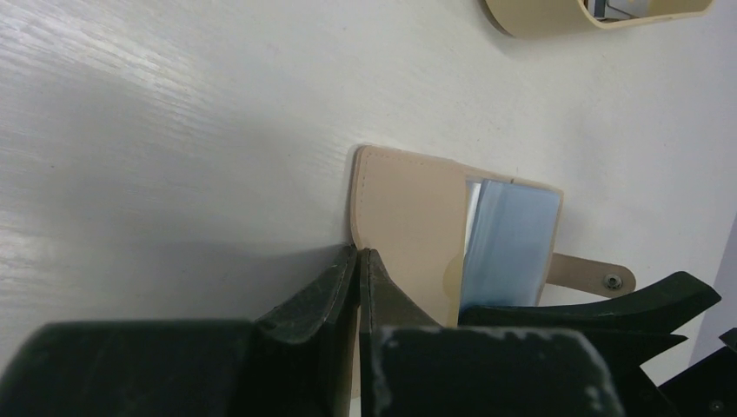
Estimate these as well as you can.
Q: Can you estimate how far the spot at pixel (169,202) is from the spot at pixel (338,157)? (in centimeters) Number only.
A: 6.0
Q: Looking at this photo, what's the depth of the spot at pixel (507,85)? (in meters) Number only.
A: 0.194
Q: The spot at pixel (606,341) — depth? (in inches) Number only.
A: 7.1
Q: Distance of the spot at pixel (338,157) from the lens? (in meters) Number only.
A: 0.143
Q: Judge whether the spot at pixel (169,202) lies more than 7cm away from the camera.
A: yes
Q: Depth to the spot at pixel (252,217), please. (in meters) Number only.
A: 0.127
